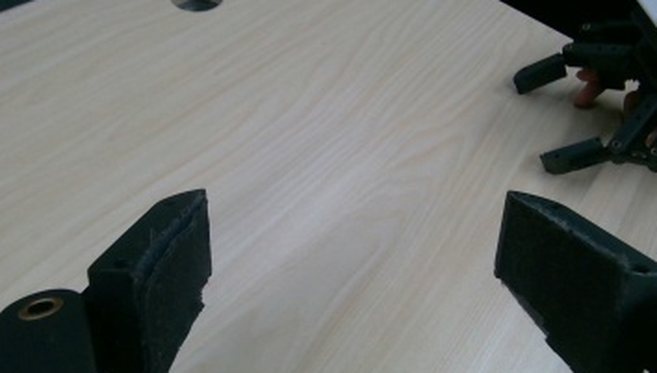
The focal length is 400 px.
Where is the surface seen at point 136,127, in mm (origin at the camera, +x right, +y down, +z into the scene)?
(-140, -43, 290)

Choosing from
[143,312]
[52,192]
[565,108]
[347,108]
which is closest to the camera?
[143,312]

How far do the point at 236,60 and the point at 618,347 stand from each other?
33.2 centimetres

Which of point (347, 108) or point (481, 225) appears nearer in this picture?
point (481, 225)

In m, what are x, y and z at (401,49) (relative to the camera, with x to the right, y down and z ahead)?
(0.069, -0.129, 0.382)

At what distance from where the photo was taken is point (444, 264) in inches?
10.35

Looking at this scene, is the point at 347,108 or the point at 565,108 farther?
the point at 565,108

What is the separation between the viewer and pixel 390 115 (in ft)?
1.09

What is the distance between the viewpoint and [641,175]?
1.087 feet

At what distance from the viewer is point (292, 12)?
0.39m

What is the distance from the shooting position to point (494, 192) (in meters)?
0.30

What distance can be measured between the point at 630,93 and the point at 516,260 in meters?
0.36

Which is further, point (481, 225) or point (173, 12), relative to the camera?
point (173, 12)

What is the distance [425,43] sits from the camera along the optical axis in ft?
1.28

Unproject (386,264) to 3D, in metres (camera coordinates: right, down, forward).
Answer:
(0.037, 0.050, 0.257)

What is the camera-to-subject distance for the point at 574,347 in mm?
75

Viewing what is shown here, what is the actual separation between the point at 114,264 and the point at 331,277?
19.0 centimetres

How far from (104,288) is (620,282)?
8.4 cm

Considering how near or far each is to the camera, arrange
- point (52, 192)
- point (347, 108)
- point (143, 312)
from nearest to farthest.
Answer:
1. point (143, 312)
2. point (52, 192)
3. point (347, 108)

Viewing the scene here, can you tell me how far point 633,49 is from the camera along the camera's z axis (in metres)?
0.30

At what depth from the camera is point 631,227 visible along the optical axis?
0.30 m

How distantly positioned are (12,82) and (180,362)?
9.88 inches

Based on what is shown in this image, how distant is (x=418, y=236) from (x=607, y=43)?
22.7 centimetres
